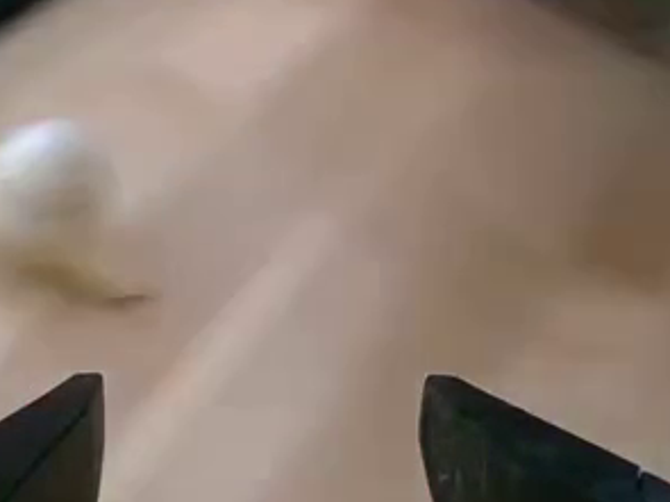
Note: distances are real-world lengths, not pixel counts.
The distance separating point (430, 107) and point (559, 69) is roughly 8.5 centimeters.
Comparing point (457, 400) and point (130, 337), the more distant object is point (130, 337).
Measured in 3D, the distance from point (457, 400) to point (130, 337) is 16.1 centimeters.
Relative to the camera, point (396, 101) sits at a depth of 34.1 centimeters.
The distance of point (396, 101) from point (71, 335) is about 18.4 centimeters.
